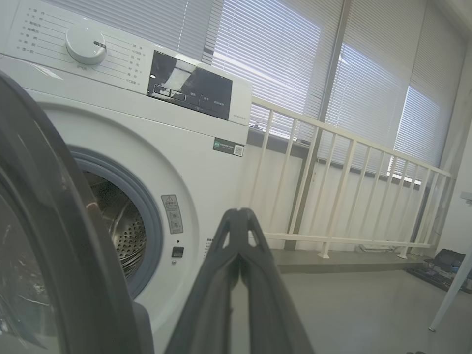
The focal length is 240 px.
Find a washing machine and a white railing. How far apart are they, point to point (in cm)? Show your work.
Washing machine: pixel (146, 109), depth ≈ 41.2 cm
White railing: pixel (384, 229), depth ≈ 188.9 cm
Offset in the image plane ≈ 137.7 cm
Depth offset = 188.9 − 41.2 = 147.7 cm
Distance = √(offset in the image plane² + depth offset²) = √(137.7² + 147.7²) = 201.9 cm
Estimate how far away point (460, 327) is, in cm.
119.9
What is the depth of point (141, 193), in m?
0.43
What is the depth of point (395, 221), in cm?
192.5
